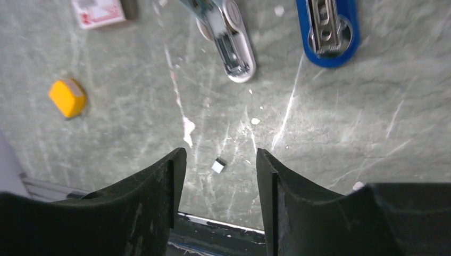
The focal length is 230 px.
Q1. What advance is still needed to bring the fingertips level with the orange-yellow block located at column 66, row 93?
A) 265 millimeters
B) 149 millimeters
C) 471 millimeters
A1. B)

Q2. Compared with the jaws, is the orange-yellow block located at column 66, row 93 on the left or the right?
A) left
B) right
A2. A)

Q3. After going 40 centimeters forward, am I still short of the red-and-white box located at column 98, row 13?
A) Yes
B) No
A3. B)

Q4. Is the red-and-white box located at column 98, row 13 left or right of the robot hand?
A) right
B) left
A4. B)

